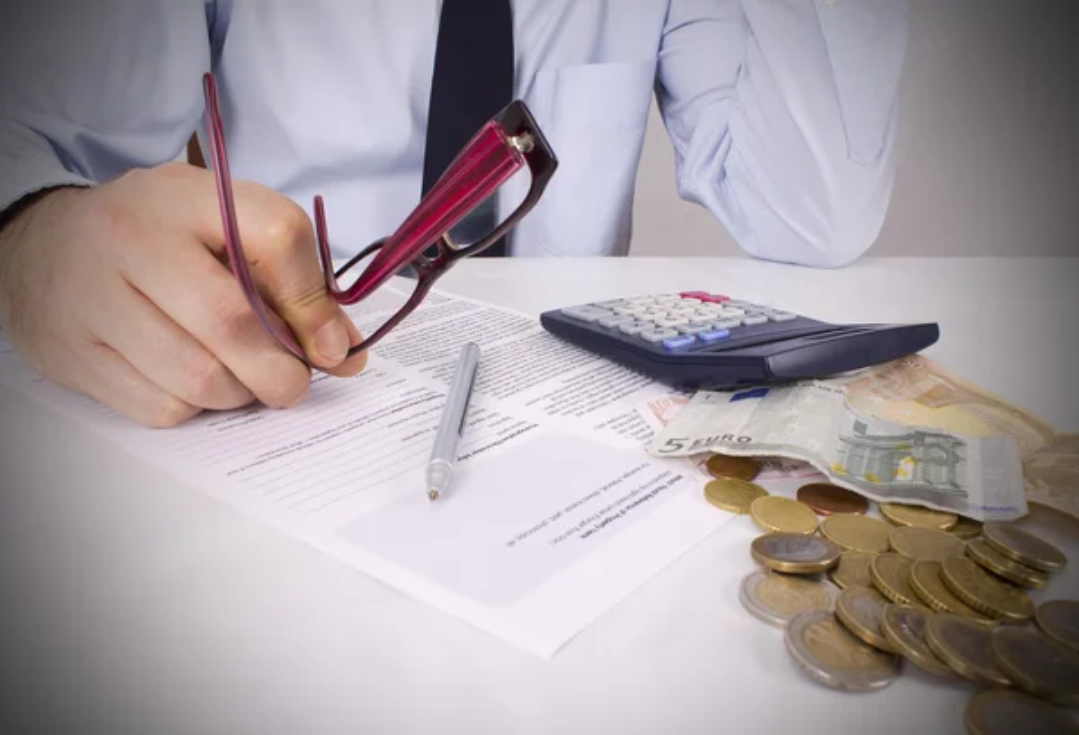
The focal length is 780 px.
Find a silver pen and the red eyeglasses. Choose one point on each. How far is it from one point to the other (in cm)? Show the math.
Silver pen: pixel (452, 421), depth: about 28.1 cm
Red eyeglasses: pixel (427, 225), depth: about 25.1 cm
Difference in the image plane: about 6.5 cm
Depth difference = 28.1 - 25.1 = 3.0 cm
Total distance = sqrt(difference in the image plane^2 + depth difference^2) = sqrt(6.5^2 + 3.0^2) = 7.2 cm
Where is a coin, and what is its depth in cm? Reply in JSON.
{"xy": [837, 655], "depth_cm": 19.0}
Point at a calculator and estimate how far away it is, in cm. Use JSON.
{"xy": [731, 338], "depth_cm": 34.8}
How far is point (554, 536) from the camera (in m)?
0.23
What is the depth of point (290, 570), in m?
0.22
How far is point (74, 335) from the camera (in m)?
0.29
